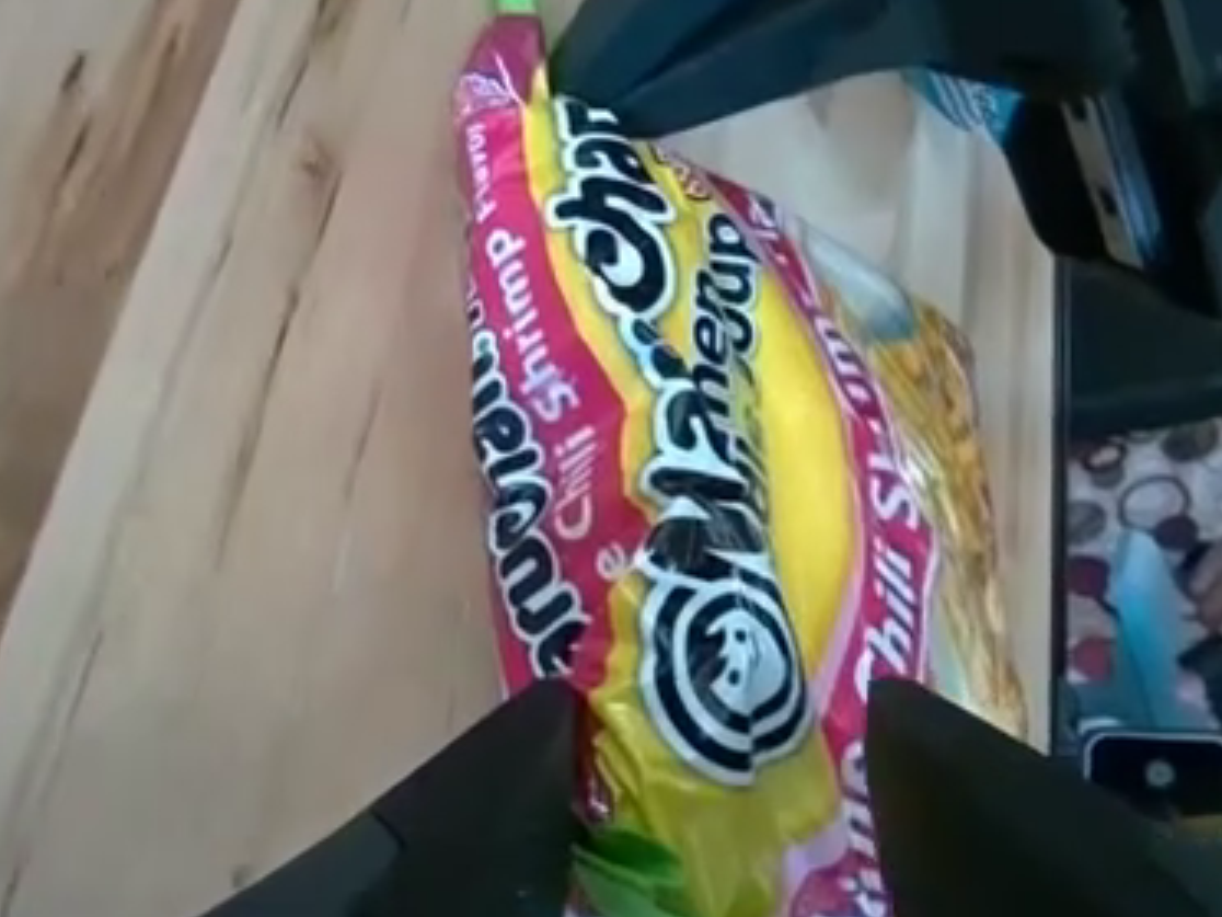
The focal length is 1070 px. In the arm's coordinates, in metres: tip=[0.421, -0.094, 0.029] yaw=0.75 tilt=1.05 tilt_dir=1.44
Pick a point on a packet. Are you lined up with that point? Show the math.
Packet: at (714, 570)
Where the gripper would land if it went straight down: (736, 730)
Error right in the picture ~ -0.001 m
Error up in the picture ~ 0.018 m
Picture right, in the arm's axes = (cos(yaw), sin(yaw)) = (cos(0.75), sin(0.75)) = (0.732, 0.682)
Picture up, in the arm's axes = (-sin(yaw), cos(yaw)) = (-0.682, 0.732)
Move = error right * picture right + error up * picture up = -0.001 * (0.732, 0.682) + 0.018 * (-0.682, 0.732) = (-0.013, 0.012) m
Goal = tip + move = (0.421, -0.094) + (-0.013, 0.012) = (0.408, -0.082) m
Length of the move = sqrt((-0.013)**2 + 0.012**2) = 0.018 m
Lined up (within 0.02 m)? 0.018 < 0.02, so yes
